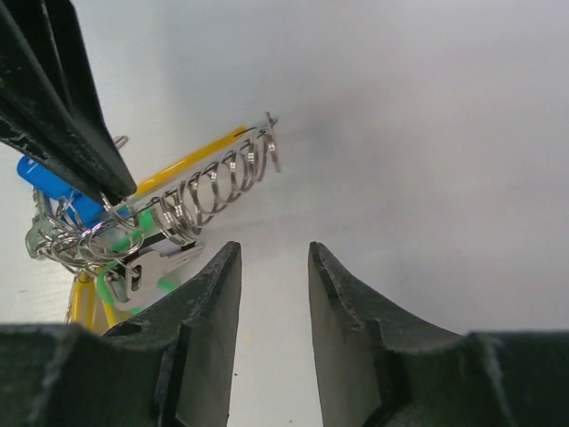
### Is the small key at 152,264 positioned to the left or right of the gripper in this frame?
Left

### how far ahead of the gripper tips is the small key at 152,264 along its axis
0.017 meters

